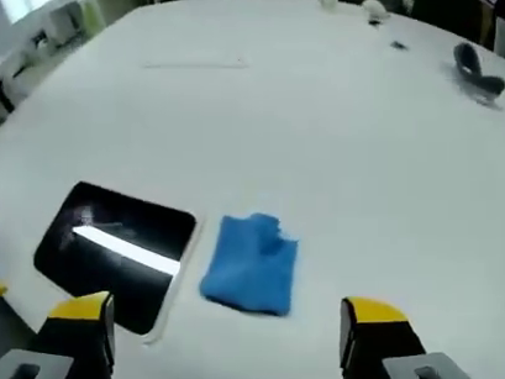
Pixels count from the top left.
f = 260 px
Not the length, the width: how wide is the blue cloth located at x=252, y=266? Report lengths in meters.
0.087 m
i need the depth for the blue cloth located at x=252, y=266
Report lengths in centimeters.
24.8 cm
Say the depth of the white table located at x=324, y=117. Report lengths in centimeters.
37.9 cm
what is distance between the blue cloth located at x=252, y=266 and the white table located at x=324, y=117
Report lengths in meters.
0.264 m
